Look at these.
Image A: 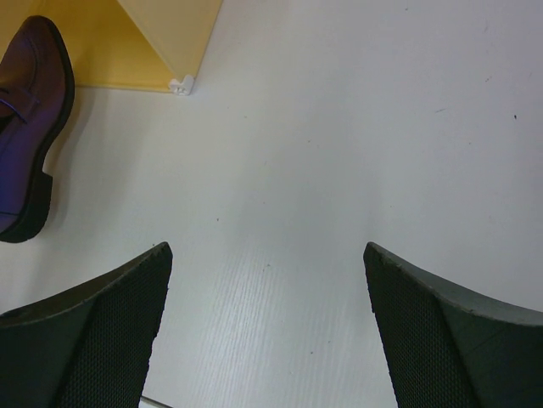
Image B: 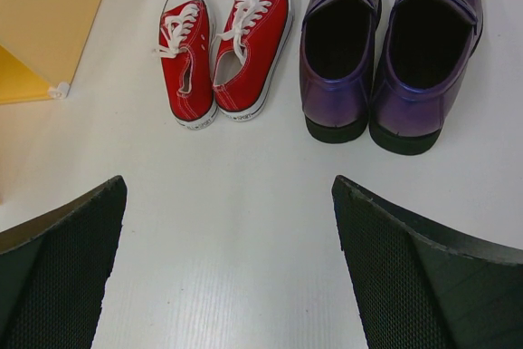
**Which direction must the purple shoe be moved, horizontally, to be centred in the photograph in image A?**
Right.

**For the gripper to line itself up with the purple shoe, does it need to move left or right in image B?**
Right.

